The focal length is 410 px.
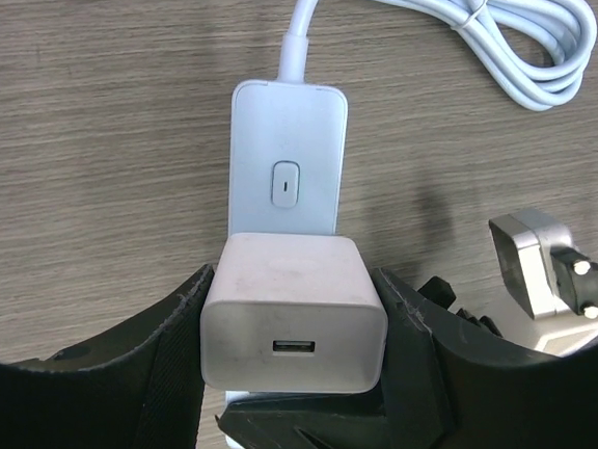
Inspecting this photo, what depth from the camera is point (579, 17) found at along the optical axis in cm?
22.7

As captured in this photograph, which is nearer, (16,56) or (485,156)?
(16,56)

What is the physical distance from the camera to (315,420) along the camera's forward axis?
17.1 cm

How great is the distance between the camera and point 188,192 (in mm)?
230

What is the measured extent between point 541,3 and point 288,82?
16.8 cm

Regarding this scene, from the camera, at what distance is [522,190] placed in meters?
0.266

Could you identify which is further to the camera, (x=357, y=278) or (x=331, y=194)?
(x=331, y=194)

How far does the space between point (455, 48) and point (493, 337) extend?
0.702ft

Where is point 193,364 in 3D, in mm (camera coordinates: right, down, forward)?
(-28, 37, 109)

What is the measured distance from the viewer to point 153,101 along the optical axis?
0.722 ft

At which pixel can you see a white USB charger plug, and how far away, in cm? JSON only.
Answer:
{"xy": [291, 315], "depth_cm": 10.8}

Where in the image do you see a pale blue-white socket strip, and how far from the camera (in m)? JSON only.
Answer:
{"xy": [286, 169], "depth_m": 0.160}

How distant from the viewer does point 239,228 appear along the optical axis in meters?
0.167

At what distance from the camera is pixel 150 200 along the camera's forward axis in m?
0.227

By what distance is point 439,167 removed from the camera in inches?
9.97

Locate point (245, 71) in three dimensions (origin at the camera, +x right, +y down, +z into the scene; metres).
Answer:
(-0.030, -0.085, 0.226)

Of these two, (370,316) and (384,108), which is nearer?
(370,316)

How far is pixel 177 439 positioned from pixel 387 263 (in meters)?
0.186

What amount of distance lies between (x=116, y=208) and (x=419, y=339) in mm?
190
